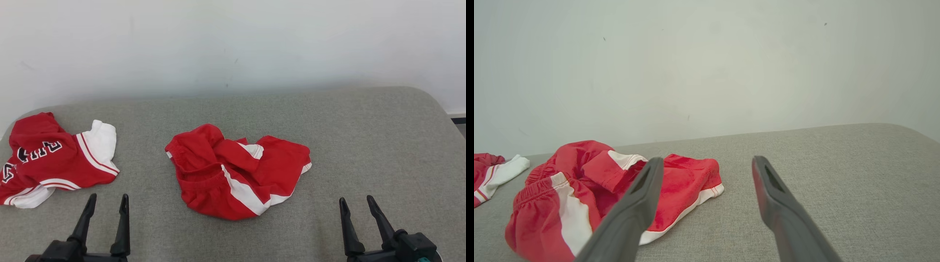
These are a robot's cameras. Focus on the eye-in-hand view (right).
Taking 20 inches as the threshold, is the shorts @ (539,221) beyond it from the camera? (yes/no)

no

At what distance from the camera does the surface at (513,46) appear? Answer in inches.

26.6 inches

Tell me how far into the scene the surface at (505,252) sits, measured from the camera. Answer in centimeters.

25.3 centimeters

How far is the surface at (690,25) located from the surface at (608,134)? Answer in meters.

0.418 meters

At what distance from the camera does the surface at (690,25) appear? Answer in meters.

0.597 meters

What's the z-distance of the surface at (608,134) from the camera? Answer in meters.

0.732 meters

